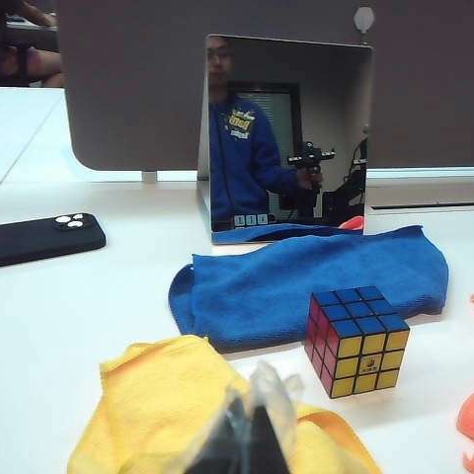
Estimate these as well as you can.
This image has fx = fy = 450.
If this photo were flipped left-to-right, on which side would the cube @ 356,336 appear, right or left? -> Left.
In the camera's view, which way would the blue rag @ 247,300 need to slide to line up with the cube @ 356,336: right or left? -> Right.
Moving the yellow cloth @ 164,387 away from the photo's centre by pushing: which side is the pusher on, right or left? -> Right.
